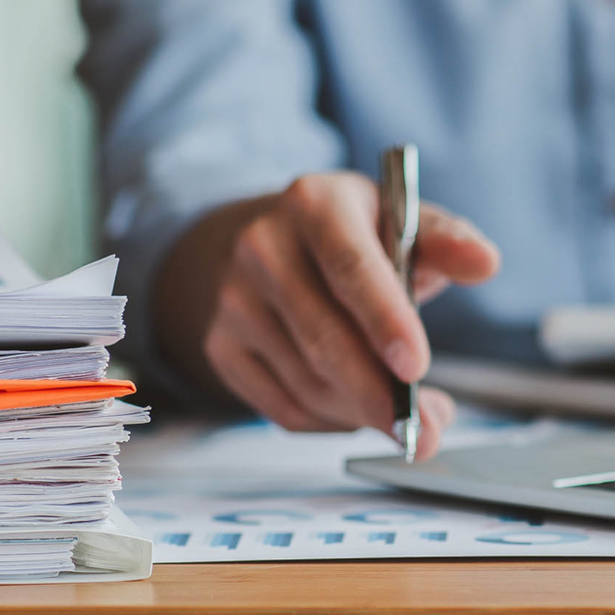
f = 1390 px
Input: Could you estimate how far the silver pen is from the camera in cm?
Output: Roughly 67.2 cm.
Input: I need the length of the silver pen. Answer in cm.
Output: It's about 15.1 cm long.
